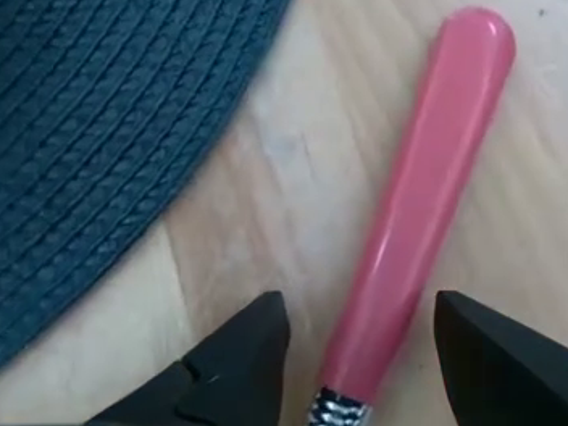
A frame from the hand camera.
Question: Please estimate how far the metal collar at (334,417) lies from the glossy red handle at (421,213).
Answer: Roughly 4.1 centimeters

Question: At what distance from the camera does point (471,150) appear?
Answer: Roughly 10.1 centimeters

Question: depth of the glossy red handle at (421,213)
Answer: Roughly 9.9 centimeters

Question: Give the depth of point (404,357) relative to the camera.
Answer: Roughly 10.3 centimeters

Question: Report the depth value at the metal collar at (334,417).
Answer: Roughly 9.4 centimeters

